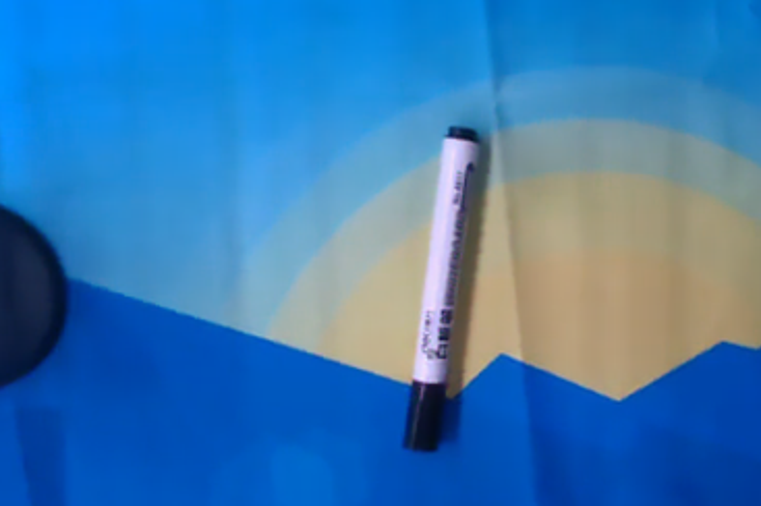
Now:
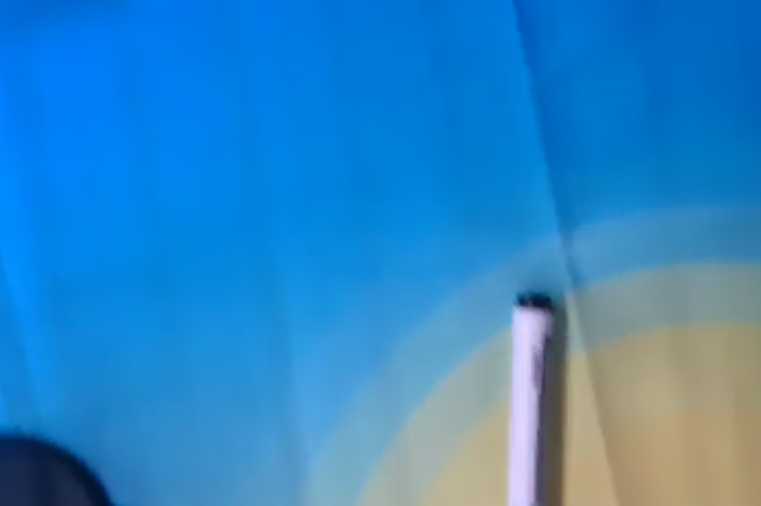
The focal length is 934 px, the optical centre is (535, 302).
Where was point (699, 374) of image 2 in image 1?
[600, 215]
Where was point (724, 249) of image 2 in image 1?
[632, 108]
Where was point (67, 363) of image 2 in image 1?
[36, 143]
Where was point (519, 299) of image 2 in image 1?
[449, 131]
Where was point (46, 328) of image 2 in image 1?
[20, 109]
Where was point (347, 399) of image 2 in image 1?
[286, 203]
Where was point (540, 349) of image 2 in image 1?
[463, 175]
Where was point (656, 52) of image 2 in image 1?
out of view
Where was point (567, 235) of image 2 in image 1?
[496, 80]
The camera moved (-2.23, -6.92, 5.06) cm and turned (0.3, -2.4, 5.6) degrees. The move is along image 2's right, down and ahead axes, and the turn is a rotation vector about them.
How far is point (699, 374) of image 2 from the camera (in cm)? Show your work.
Same point in image 1: (600, 215)
Lens distortion: small
With the camera's turn undone = (600, 215) rotated by (-0.3, 2.4, -5.6) degrees = (631, 212)
Shift in y = 212 - 374 = -162 px
Pixels from centre = 212 - 302 = -90 px
Depth = (focal length * move down - pixels from centre * move ahead) / shift = (934 * (-6.92) - (-90) * 5.06) / (-162) = (-6463.28 - (-455.4)) / (-162) = -6007.88 / (-162) = 37.1 cm
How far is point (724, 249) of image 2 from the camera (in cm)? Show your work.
Same point in image 1: (632, 108)
Lens distortion: small
With the camera's turn undone = (632, 108) rotated by (-0.3, 2.4, -5.6) degrees = (652, 102)
Shift in y = 102 - 249 = -147 px
Pixels from centre = 102 - 302 = -200 px
Depth = (focal length * move down - pixels from centre * move ahead) / shift = (934 * (-6.92) - (-200) * 5.06) / (-147) = (-6463.28 - (-1012)) / (-147) = -5451.28 / (-147) = 37.1 cm
